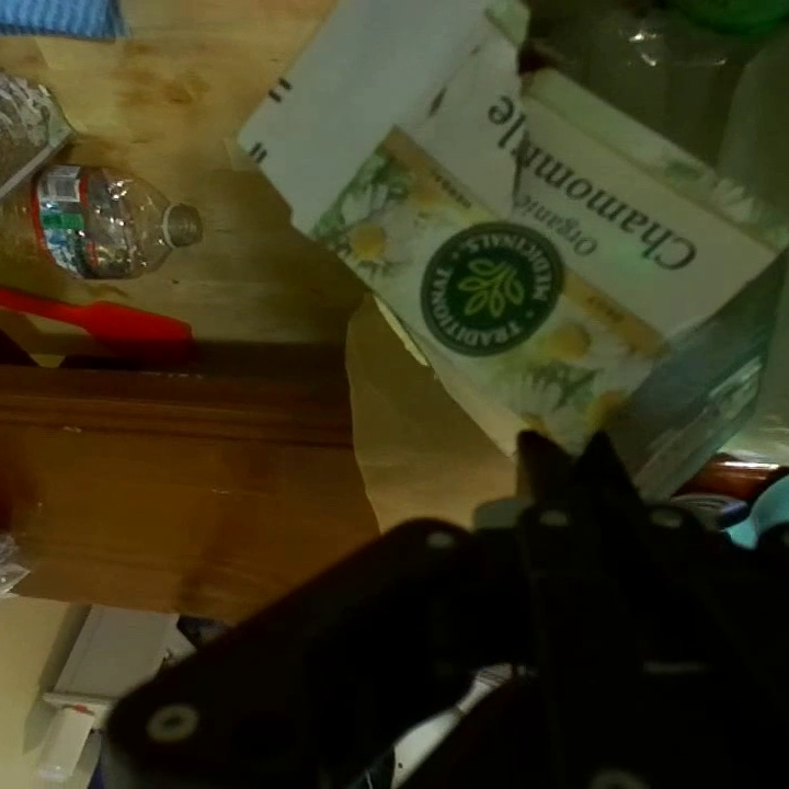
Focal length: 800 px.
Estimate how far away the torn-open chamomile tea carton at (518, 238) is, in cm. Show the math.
Actual size ≈ 6.7 cm
Edges: (424, 354), (621, 114)
Size in the image = √((621 − 424)² + (354 − 114)²) = 310 px
Distance = focal length × actual size ÷ size in the image = 800 × 6.7 ÷ 310 = 17.3 cm
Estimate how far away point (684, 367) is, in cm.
16.4
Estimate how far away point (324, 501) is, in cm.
48.7
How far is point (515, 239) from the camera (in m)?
0.172
